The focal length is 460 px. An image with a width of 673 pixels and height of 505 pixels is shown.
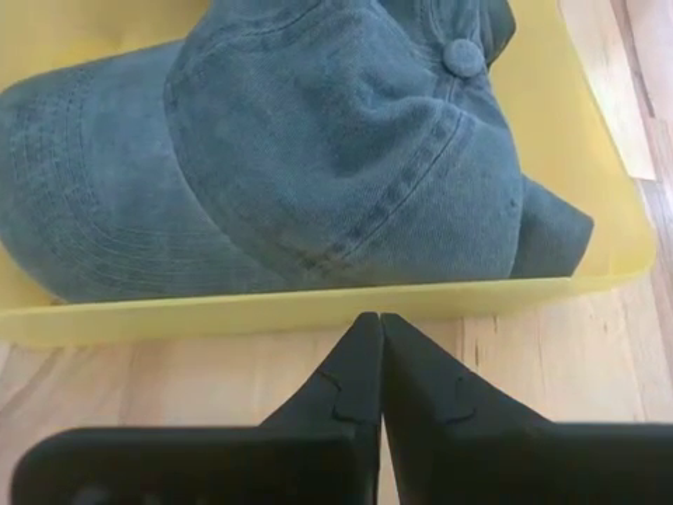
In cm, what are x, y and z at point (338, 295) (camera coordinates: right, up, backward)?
(0.1, -1.4, -14.5)

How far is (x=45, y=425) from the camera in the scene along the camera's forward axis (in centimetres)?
17.1

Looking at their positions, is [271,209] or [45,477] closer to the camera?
[45,477]

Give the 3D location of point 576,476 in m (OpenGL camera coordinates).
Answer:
(0.019, -0.018, -0.035)

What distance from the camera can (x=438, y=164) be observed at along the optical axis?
147mm

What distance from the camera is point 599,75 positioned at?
11.98 inches

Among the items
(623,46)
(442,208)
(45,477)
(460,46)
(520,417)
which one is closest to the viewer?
(45,477)

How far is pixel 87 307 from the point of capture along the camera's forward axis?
0.448ft

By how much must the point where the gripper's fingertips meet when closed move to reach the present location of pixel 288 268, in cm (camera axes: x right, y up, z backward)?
(-2.8, 1.4, -4.8)

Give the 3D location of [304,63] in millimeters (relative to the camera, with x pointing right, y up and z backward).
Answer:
(-11, 64, -155)

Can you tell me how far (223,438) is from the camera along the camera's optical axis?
3.4cm

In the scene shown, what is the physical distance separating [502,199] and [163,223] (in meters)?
0.121

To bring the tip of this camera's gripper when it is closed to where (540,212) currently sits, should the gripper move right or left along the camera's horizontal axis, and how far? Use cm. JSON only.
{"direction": "right", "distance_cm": 6.6}

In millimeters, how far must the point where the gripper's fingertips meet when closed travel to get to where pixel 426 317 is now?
99

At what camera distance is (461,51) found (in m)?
0.170

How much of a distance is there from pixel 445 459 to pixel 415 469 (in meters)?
0.015

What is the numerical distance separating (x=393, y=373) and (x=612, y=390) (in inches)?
7.14

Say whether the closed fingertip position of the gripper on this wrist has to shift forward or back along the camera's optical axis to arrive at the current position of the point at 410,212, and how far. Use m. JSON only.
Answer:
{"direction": "forward", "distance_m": 0.037}

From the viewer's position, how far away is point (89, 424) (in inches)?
6.83

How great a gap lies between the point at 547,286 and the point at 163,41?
0.236 m

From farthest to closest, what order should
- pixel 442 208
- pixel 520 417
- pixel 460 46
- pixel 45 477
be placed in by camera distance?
pixel 460 46 → pixel 442 208 → pixel 520 417 → pixel 45 477

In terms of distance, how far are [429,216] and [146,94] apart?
118 millimetres

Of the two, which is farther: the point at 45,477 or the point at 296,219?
the point at 296,219

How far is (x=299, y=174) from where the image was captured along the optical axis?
0.149 metres

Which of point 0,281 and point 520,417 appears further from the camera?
point 0,281

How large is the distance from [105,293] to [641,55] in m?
0.374

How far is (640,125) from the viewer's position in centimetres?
29.1
